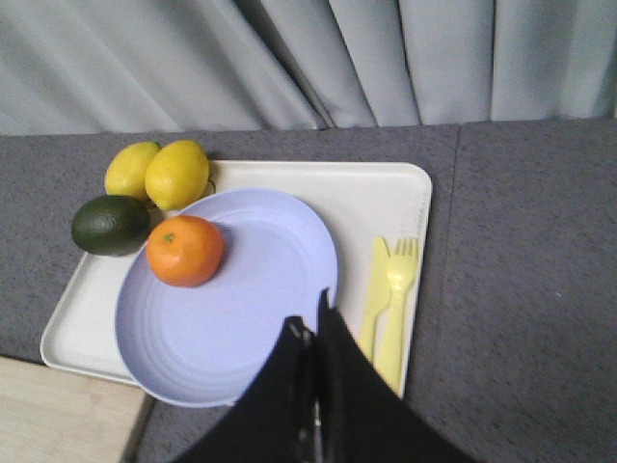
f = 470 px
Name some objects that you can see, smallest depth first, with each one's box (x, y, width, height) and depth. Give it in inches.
- yellow knife: [359, 237, 31, 125], 17.1 in
- yellow fork: [375, 238, 43, 157], 17.1 in
- orange fruit: [146, 215, 79, 71], 17.8 in
- light blue plate: [116, 188, 221, 219], 18.0 in
- white tray: [40, 161, 392, 223], 19.5 in
- green avocado: [71, 195, 79, 61], 19.8 in
- yellow lemon: [145, 140, 64, 70], 20.3 in
- yellow lemon: [105, 142, 56, 60], 21.2 in
- gray curtain: [0, 0, 617, 135], 22.7 in

